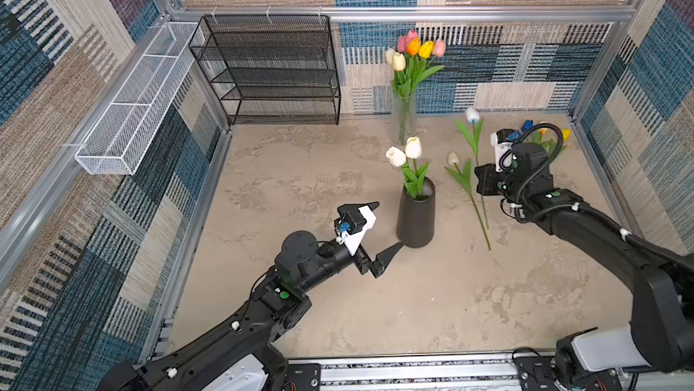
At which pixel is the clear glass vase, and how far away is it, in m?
(406, 107), 1.067 m
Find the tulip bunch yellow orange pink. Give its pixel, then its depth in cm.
(417, 68), 99.0 cm
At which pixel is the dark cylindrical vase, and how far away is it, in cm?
(416, 217), 88.4 cm
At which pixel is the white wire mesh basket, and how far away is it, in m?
(119, 138), 0.718 m
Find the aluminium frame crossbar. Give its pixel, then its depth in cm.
(317, 14), 93.9 cm
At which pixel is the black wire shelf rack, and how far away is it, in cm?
(264, 70), 112.4 cm
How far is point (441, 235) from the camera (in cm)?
96.5
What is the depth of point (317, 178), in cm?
107.4
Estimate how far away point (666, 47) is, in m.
0.881
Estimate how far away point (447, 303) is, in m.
0.856
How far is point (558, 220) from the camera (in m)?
0.617
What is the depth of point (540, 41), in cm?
109.0
